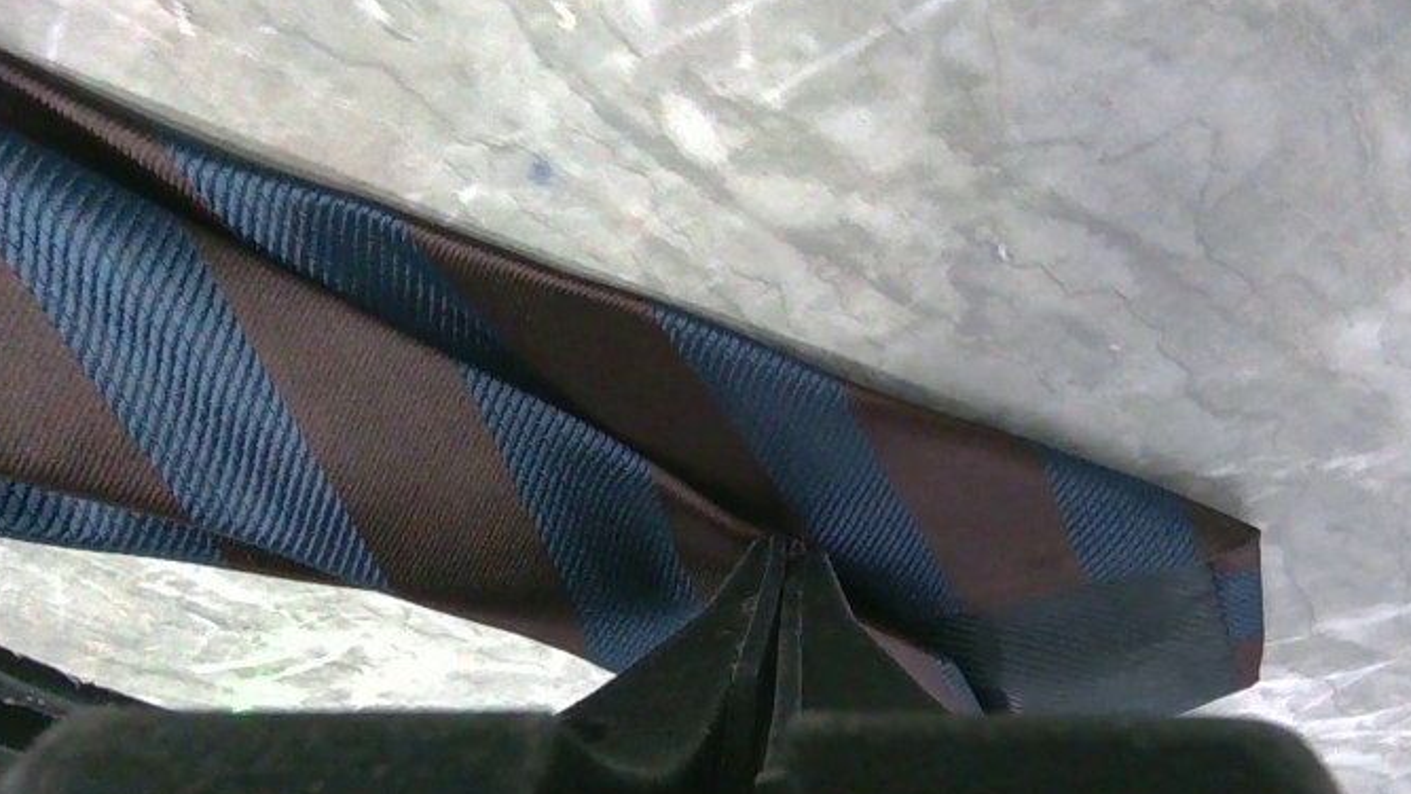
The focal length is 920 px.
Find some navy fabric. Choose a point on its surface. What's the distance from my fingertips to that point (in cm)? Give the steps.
Where the fingertips would meet: pixel (785, 560), depth ≈ 14.9 cm
Navy fabric: pixel (102, 257), depth ≈ 11.5 cm
Forward = object depth - fingertip depth = 11.5 - 14.9 = -3.4 cm
Right of the fingertips ≈ -8.5 cm
Down from the fingertips ≈ -4.2 cm
Distance = √(forward² + right² + down²) = √((-3.4)² + (-8.5)² + (-4.2)²) = 10.1 cm
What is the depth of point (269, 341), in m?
0.124
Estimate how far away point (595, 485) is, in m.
0.141
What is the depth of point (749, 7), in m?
0.097
